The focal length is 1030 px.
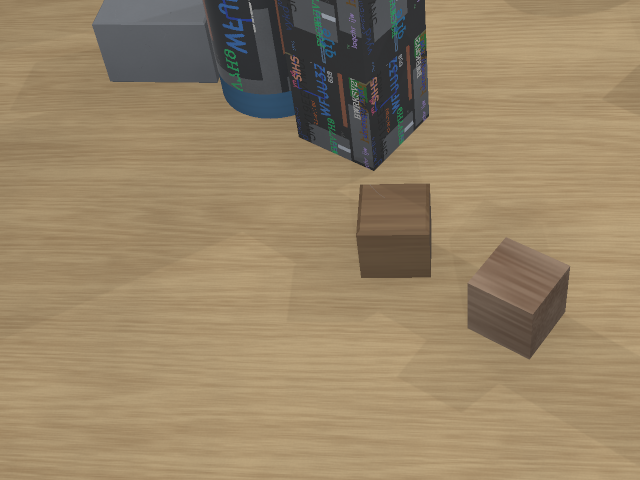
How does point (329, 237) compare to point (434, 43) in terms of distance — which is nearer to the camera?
point (329, 237)

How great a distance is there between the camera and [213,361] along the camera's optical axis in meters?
0.399

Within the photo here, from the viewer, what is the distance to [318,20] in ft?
1.369

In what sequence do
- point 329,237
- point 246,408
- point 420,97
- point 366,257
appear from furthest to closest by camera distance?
point 420,97
point 329,237
point 366,257
point 246,408

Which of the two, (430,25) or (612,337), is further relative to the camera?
(430,25)

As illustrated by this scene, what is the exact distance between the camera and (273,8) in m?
0.449

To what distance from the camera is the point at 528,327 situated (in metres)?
0.371

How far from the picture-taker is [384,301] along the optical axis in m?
0.410

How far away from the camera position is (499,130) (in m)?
0.471

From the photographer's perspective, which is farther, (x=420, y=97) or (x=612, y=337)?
(x=420, y=97)

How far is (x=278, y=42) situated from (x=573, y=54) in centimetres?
14.8

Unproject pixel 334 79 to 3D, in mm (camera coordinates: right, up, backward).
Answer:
(6, 68, -436)

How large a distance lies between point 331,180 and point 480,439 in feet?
0.482

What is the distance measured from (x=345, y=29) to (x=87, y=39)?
0.200 m

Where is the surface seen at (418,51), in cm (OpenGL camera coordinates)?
(4.3, 8.2, -44.9)

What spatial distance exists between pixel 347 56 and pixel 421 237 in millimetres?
83

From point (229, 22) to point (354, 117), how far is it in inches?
2.83

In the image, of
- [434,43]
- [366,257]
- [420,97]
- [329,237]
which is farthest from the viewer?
[434,43]

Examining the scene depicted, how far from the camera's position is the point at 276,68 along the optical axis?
47.2 cm

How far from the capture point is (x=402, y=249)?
1.322 feet

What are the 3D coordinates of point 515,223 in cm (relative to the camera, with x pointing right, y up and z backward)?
(8.2, 0.7, -43.1)

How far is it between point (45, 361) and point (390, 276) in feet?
0.465

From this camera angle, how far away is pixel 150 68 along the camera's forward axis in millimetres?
516
